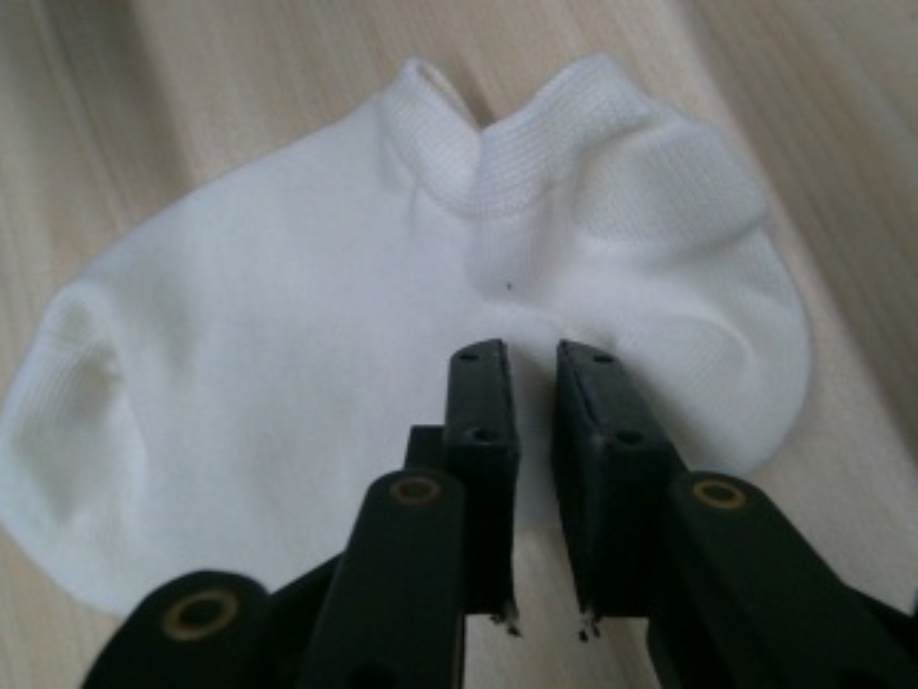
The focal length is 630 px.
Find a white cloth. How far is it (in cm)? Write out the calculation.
Location: (233, 374)
Opposite edges: (2, 418), (767, 216)
Span in pixels = sqrt((767 - 2)**2 + (418 - 216)**2) = 791 px
Actual span ~ 16.1 cm
Distance = focal length * actual span / span in pixels = 630 * 16.1 / 791 = 12.8 cm
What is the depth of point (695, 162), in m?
0.11
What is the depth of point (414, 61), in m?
0.12
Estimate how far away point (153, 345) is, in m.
0.13
